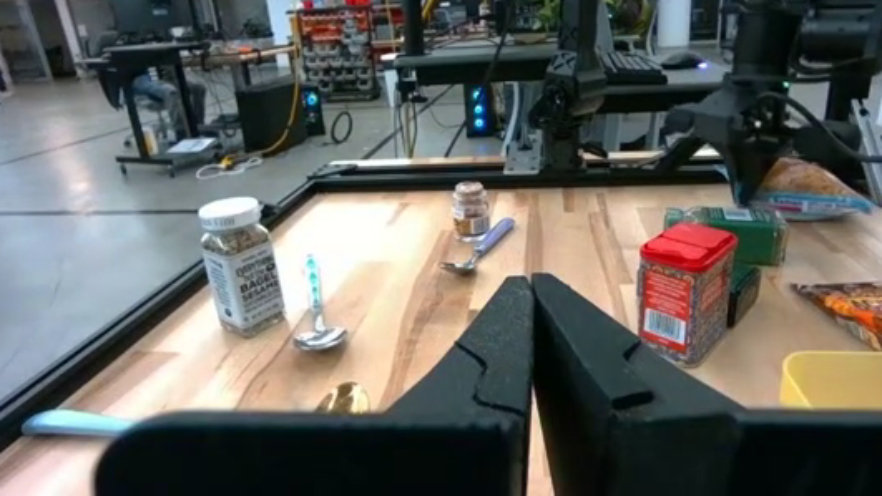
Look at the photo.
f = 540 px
Relative to the TCP, is the metal spoon at (464,269) off to the right?
[A] Yes
[B] No
-> B
How far into the scene is the metal spoon at (464,269), counting from the camera?
[A] 52.0 cm
[B] 29.0 cm
-> A
How far is it, along the gripper's heading, from the fingertips to the small spice jar at (235,241)?
[A] 9.2 cm
[B] 29.1 cm
[C] 16.4 cm
-> B
If the gripper were to line up with the small spice jar at (235,241), would it shift left or right?
[A] left
[B] right
-> A
From the wrist camera, does the light-blue handle at (62,422) show up left or right of the gripper?
[A] right
[B] left
-> B
How much further along its pointing direction must the tool tip go to reach the level of the light-blue handle at (62,422)?
[A] 29.1 cm
[B] 17.7 cm
-> B
